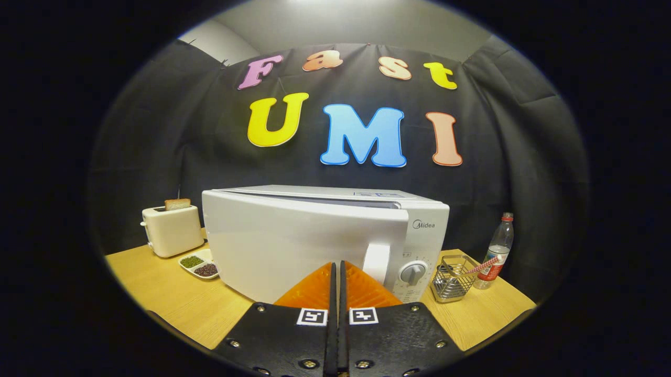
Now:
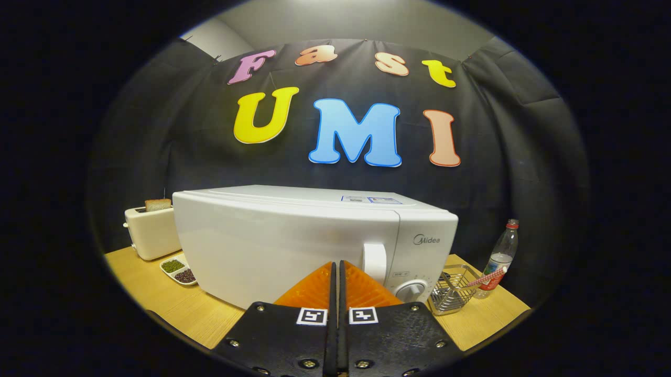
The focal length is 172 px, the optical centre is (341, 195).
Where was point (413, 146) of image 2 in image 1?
[417, 147]
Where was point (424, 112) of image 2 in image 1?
[427, 114]
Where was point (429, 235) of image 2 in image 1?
[426, 221]
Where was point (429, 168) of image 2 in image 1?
[433, 168]
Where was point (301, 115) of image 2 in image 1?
[312, 120]
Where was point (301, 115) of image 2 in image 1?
[311, 120]
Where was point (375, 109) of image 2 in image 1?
[380, 113]
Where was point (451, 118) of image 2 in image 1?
[452, 120]
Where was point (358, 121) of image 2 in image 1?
[365, 125]
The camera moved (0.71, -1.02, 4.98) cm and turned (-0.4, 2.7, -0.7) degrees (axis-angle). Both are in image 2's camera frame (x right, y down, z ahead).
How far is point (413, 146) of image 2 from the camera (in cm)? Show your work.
Same point in image 1: (417, 147)
Lens distortion: too large to triangulate
Depth by eye ≈ 59.8 cm
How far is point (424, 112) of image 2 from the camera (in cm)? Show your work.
Same point in image 1: (427, 114)
Lens distortion: too large to triangulate
Depth by eye ≈ 59.0 cm
